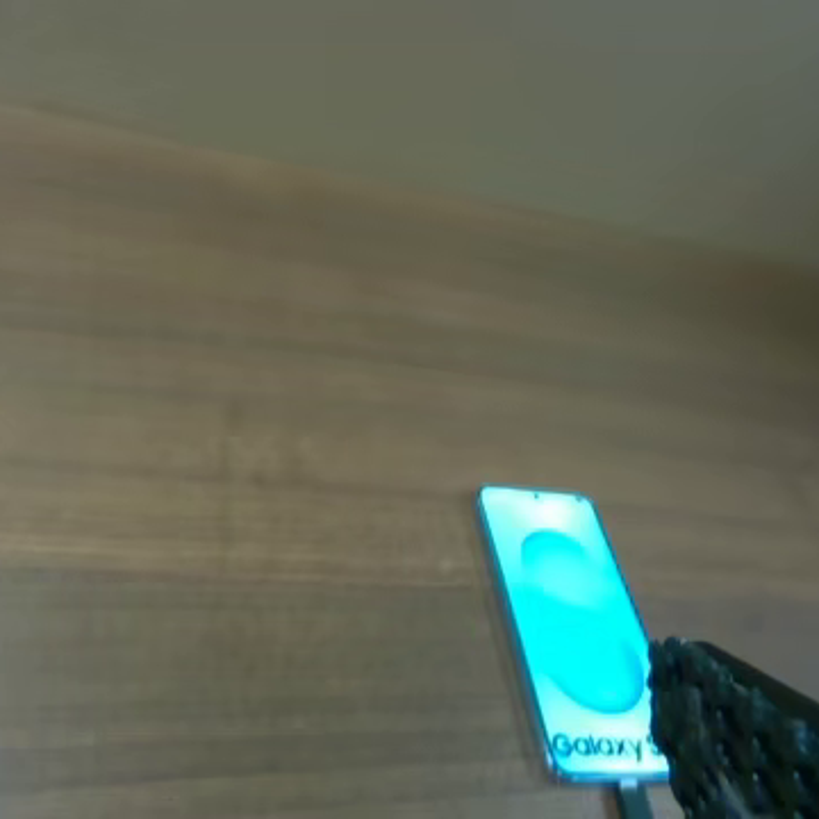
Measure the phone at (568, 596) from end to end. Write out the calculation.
Real size ≈ 14.4 cm
Edge pixels: (541, 489), (615, 778)
Size in pixels = sqrt((615 - 541)^2 + (778 - 489)^2) = 298 px
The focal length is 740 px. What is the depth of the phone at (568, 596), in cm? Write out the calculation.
Depth = focal length * real size / size in pixels = 740 * 14.4 / 298 = 35.8 cm
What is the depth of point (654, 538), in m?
0.408
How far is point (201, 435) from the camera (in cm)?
36.8
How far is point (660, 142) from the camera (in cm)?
63.0
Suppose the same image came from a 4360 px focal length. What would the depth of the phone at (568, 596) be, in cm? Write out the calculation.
Depth = focal length * real size / size in pixels = 4360 * 14.4 / 298 = 210.7 cm
